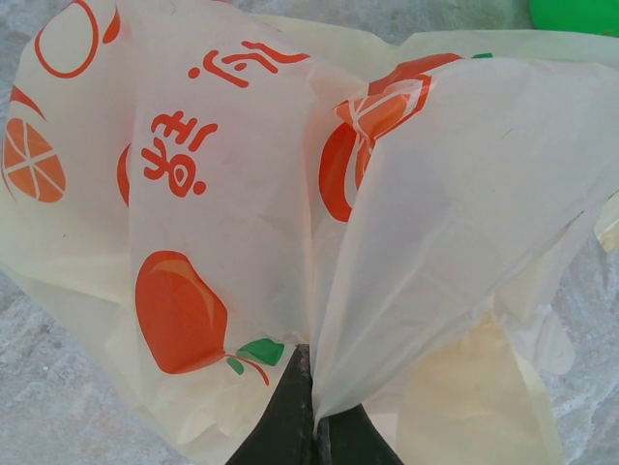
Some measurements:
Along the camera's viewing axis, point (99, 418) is 0.249 m out.
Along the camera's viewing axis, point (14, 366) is 0.248 m out.
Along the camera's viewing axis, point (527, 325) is 0.245 m out.
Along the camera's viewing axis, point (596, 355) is 0.264 m out.
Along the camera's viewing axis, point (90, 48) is 0.148 m out.
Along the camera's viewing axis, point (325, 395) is 0.068 m out.
